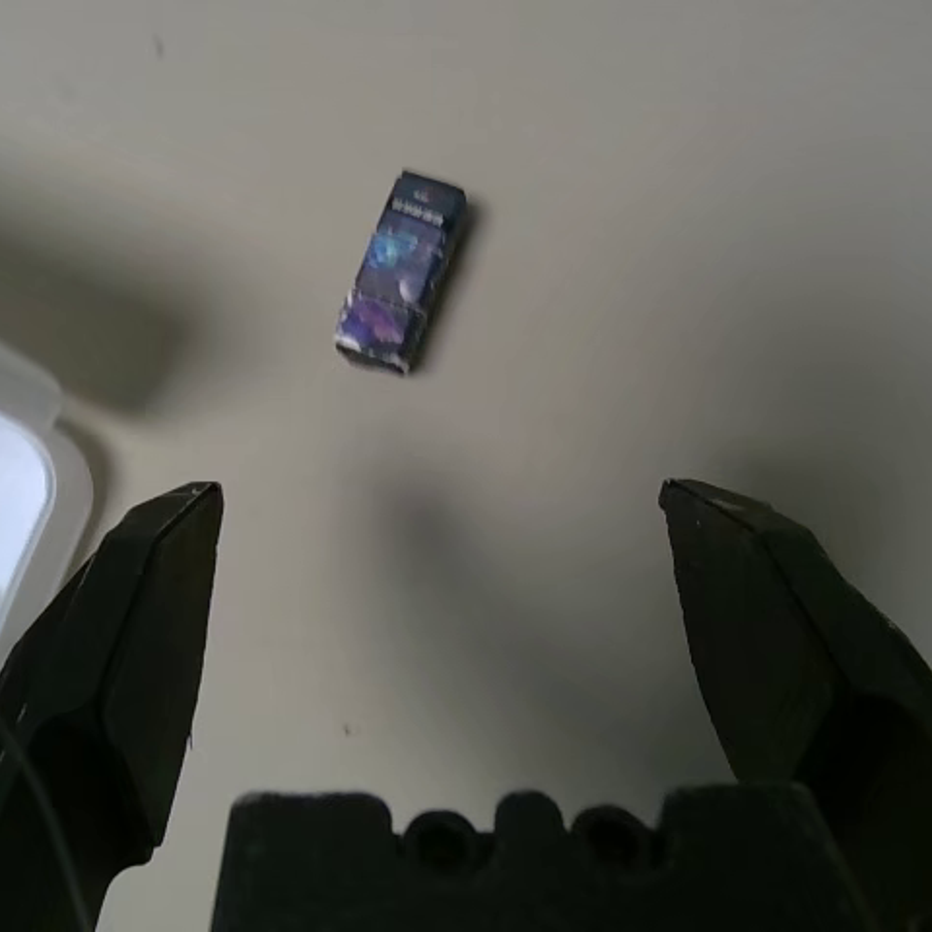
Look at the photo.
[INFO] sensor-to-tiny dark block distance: 16.3 centimeters
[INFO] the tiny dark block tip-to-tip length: 4.2 centimeters
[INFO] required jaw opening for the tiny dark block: 1.7 centimeters
